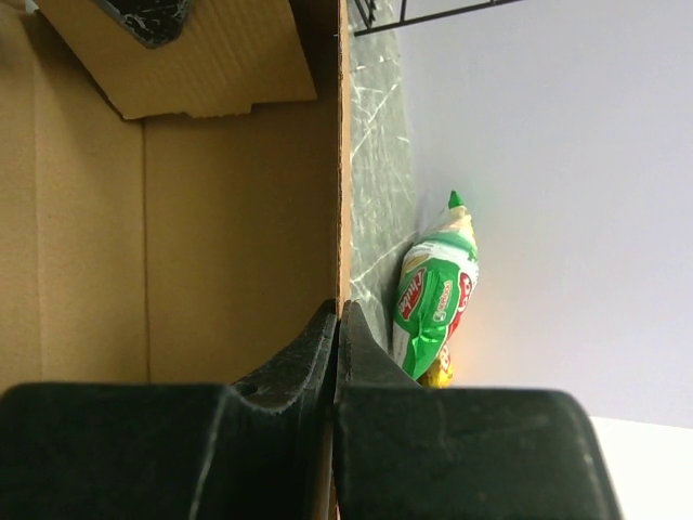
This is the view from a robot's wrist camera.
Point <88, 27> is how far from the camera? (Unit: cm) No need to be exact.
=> 14 centimeters
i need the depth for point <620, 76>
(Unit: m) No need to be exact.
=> 0.53 meters
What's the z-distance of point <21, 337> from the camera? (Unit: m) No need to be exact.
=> 0.14 meters
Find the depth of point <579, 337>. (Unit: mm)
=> 713 millimeters
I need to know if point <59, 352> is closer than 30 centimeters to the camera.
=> Yes
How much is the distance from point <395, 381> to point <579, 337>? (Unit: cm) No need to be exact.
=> 74 centimeters
